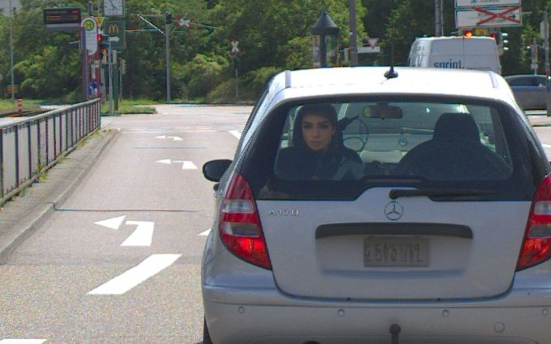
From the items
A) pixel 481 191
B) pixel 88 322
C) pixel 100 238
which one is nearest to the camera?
pixel 481 191

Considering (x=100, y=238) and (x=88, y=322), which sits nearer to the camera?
(x=88, y=322)

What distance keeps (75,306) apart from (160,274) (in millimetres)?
2591

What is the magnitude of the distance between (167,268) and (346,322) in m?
8.92

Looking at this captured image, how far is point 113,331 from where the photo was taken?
14568 mm

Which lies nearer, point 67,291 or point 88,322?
point 88,322

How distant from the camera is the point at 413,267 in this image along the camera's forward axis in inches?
408

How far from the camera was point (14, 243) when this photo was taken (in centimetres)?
2067

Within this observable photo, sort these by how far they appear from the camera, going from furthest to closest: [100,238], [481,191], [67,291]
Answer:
[100,238]
[67,291]
[481,191]

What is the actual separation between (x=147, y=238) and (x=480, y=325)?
12.4 metres

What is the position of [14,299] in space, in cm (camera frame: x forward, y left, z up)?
(1660, 182, -88)

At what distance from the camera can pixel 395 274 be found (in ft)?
34.3

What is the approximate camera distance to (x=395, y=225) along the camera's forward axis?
10358mm

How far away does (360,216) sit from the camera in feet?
34.0

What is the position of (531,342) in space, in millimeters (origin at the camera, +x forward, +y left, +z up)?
(10312, -1098, -729)

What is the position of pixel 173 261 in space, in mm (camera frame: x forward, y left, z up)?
(19825, 850, -737)

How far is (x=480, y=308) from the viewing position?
33.8 ft

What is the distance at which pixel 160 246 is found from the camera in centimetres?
2160

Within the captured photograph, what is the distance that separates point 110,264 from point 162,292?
2.46m

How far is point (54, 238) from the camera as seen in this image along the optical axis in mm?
22712

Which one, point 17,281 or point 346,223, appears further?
point 17,281

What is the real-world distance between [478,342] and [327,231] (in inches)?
31.7

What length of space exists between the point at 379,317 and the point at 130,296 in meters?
6.69
